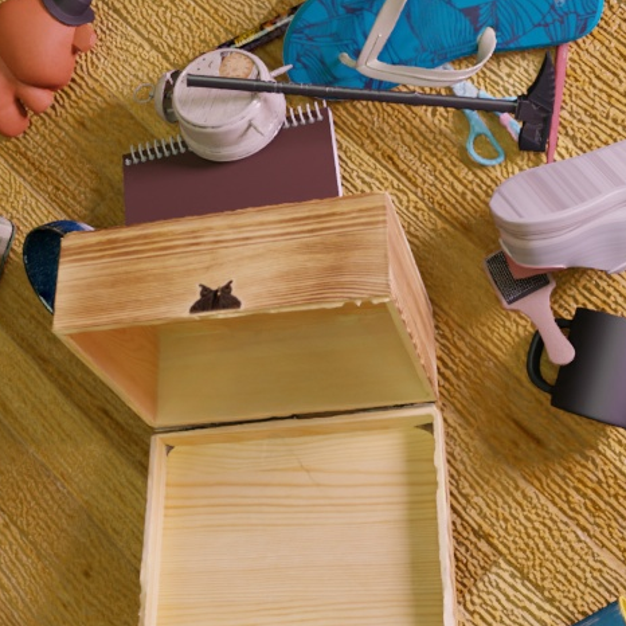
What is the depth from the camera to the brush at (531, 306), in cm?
105.9
